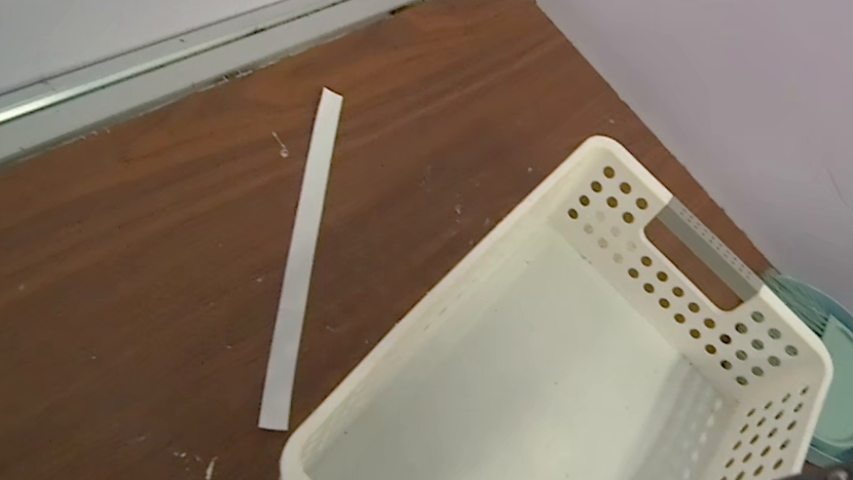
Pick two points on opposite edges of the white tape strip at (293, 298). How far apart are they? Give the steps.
Actual span ≈ 21.8 cm
Opposite edges: (272, 429), (328, 90)
Apparent span = √((328 - 272)² + (429 - 90)²) = 344 px
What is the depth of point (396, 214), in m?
0.461
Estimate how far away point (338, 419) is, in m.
0.343
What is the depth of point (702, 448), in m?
0.466
